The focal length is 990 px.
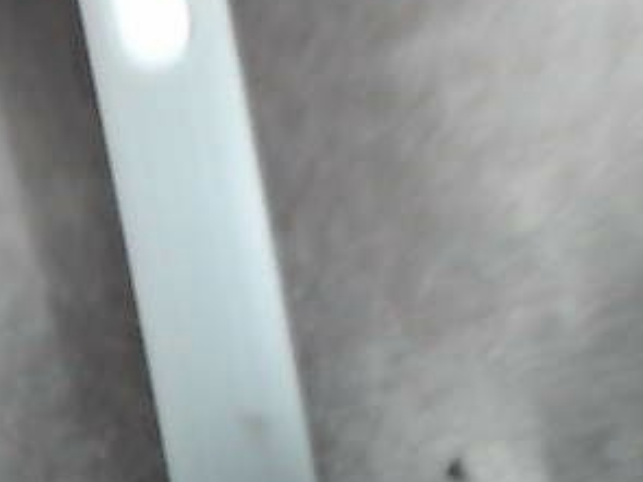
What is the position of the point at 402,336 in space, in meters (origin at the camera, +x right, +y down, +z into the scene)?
(0.012, 0.014, 0.146)

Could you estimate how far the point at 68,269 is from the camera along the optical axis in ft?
0.477

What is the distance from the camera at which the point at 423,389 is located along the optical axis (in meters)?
0.144

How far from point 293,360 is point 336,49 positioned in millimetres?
50

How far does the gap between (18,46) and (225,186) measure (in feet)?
0.146

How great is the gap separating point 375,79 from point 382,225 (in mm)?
22

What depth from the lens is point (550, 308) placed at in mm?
148

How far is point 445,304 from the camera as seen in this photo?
14.7 cm

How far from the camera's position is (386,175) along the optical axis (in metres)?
0.151

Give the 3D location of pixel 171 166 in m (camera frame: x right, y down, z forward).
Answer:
(-0.020, -0.010, 0.130)

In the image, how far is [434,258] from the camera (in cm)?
14.8

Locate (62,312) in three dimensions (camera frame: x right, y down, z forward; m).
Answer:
(-0.038, 0.010, 0.144)

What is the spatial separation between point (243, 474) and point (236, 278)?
26 millimetres

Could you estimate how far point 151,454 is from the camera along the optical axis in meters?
0.140

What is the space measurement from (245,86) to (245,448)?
2.23 inches

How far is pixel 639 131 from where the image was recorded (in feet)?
0.511

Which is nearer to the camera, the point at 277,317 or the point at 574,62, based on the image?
the point at 277,317

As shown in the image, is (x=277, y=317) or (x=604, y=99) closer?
(x=277, y=317)

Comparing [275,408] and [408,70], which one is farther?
[408,70]

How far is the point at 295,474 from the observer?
5.11 inches

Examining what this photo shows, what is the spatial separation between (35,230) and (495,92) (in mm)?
72
